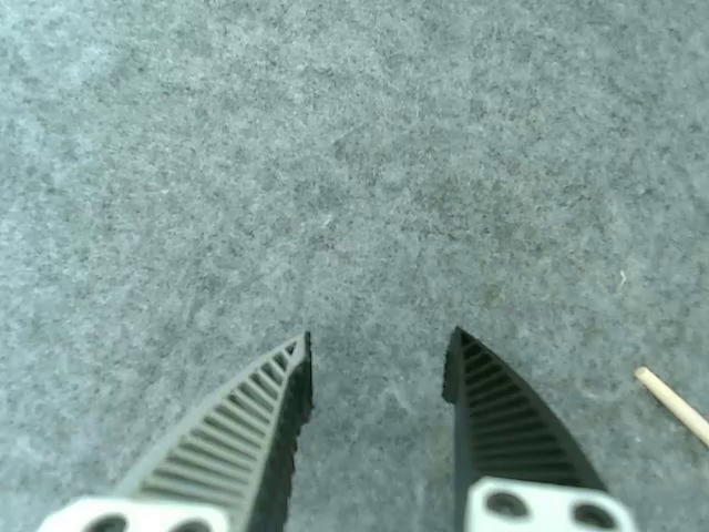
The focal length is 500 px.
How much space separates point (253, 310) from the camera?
0.15 meters

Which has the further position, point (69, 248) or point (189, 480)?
point (69, 248)

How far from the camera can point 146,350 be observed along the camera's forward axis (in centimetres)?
13.9

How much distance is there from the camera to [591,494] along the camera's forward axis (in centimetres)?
7.3

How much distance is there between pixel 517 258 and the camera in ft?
0.54

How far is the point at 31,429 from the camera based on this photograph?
0.427 feet

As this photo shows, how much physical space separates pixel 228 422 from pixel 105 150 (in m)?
0.09

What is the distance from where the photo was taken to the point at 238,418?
0.323 ft

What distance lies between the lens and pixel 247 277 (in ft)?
0.48

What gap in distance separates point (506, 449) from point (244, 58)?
133 mm

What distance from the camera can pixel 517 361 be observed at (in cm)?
16.0

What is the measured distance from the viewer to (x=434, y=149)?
164 mm

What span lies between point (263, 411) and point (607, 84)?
167 mm

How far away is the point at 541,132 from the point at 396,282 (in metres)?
0.07

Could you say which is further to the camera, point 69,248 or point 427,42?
point 427,42

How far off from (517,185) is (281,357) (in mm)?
101

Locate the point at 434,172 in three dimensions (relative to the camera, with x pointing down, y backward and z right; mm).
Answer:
(-31, -163, 27)

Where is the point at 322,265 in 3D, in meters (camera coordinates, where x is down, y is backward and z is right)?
(0.000, -0.151, -0.009)

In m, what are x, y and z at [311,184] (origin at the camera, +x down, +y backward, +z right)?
(-0.025, -0.154, -0.012)

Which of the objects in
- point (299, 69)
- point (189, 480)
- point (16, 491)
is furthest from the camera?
point (299, 69)

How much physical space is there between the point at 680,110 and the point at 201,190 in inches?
6.92

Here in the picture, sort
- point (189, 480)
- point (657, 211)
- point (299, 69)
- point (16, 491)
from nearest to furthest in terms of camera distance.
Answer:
point (189, 480) → point (16, 491) → point (299, 69) → point (657, 211)

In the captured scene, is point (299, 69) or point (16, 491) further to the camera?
point (299, 69)
